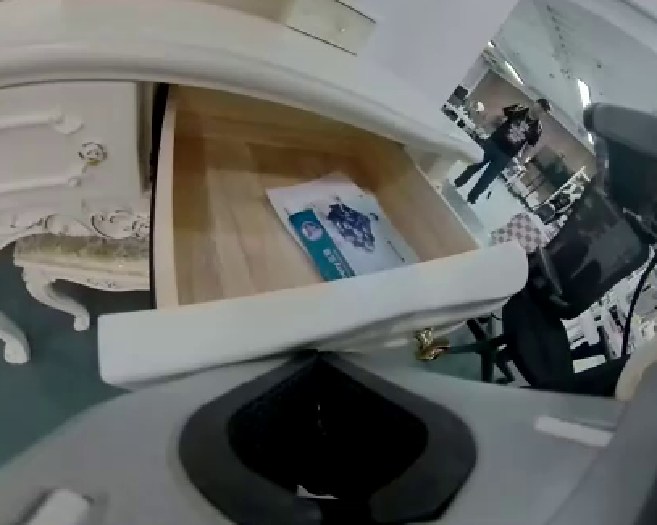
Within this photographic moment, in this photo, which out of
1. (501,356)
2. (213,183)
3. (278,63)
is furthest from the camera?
(501,356)

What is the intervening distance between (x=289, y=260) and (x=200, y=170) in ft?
0.470

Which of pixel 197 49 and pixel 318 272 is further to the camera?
pixel 318 272

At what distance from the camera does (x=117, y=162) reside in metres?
0.161

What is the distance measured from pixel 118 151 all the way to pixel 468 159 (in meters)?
0.456

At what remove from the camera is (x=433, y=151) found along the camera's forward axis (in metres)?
0.290

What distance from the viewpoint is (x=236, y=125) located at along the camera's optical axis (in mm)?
260

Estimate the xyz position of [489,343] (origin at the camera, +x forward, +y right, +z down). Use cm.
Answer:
(105.4, 78.1, 40.8)

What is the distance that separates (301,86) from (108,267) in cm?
40.4

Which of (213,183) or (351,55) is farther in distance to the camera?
(351,55)

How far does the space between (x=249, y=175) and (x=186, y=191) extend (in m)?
0.077

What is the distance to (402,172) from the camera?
12.86 inches

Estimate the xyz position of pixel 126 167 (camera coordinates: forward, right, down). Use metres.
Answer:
(0.172, -0.186, -0.083)

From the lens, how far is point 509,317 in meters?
0.852

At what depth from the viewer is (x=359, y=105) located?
19.4 centimetres

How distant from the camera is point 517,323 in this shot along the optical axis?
2.667 ft

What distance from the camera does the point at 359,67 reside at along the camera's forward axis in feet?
1.018

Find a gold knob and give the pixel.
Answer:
[425,344]
